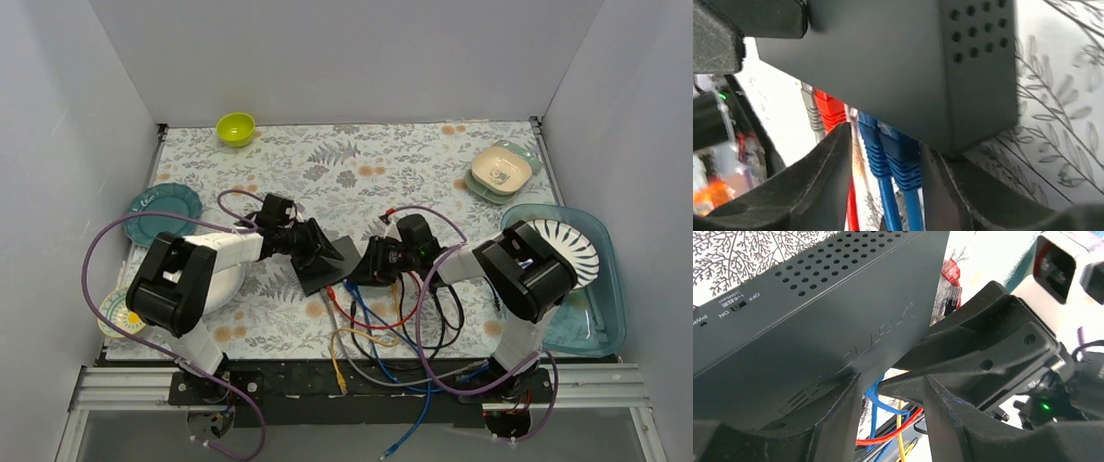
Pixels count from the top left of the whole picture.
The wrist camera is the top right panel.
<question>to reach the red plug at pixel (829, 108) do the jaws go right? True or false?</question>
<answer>False.</answer>
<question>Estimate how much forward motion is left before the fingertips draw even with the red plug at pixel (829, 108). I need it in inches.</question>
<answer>The red plug at pixel (829, 108) lies ahead of the gripper tips, along the gripper axis, by 1.2 in.</answer>
